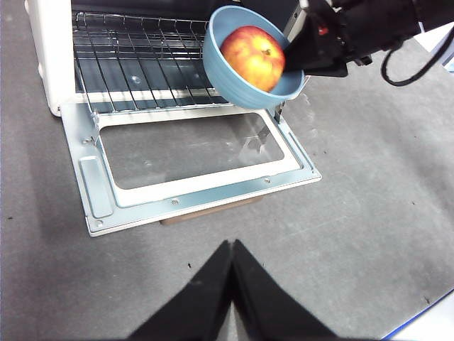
Input: How far away along the pointing direction is the blue bowl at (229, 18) from the gripper fingertips in cm?
Output: 30.5 centimeters
Input: How far away along the pointing direction is the apple from the gripper fingertips in cm?
Output: 26.9 centimeters
Input: Vertically, in the tool's frame, how far is it from the tool tip's line to the apple in cm?
Output: Up by 7.0 centimeters
Input: teleop check: sideways distance from claw to the apple in cm?
Output: Right by 2.0 centimeters
Input: quick one: wrist camera frame, up or down for the fingers to point at the blue bowl
Output: Up
Input: How far should the hand move laterally to line up with the blue bowl in cm?
Output: Left by 0.5 centimeters
